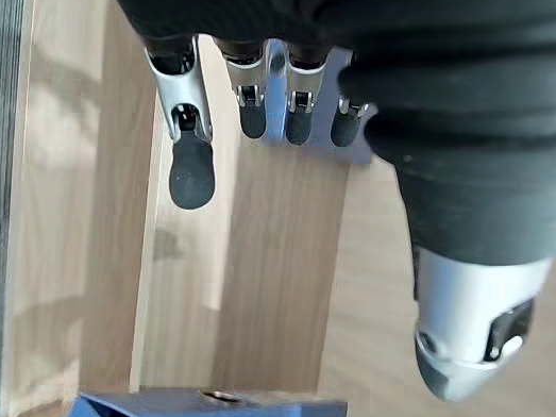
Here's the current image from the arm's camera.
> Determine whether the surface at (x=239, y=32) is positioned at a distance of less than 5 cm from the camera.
No
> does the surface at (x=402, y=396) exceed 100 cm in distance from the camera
No
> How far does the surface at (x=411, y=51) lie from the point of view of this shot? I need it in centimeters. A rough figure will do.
5 cm
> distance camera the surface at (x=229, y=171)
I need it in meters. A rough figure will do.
0.32 m
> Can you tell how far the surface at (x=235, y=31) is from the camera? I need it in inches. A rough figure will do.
3 in
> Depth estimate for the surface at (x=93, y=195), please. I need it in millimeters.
579 mm
